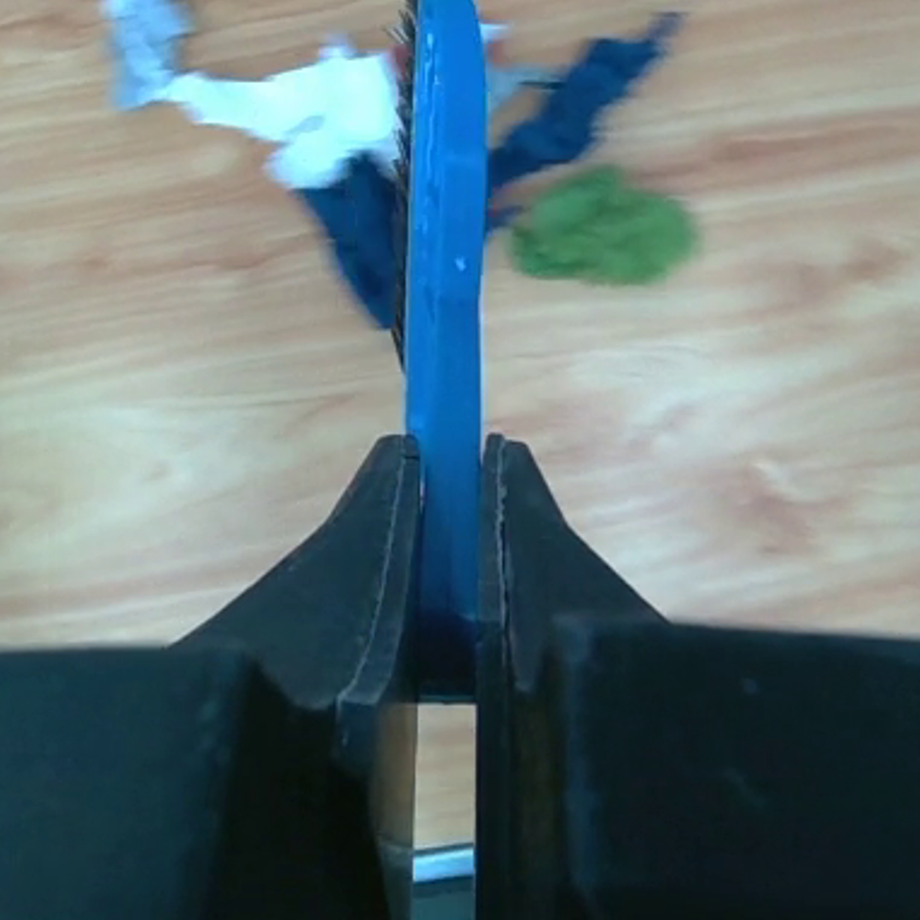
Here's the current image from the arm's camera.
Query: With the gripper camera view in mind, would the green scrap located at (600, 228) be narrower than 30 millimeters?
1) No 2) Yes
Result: 1) No
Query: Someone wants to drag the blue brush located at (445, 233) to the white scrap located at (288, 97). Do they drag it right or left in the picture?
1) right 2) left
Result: 2) left
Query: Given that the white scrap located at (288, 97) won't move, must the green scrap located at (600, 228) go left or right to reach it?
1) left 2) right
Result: 1) left
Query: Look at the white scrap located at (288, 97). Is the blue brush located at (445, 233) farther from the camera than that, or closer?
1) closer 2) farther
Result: 1) closer
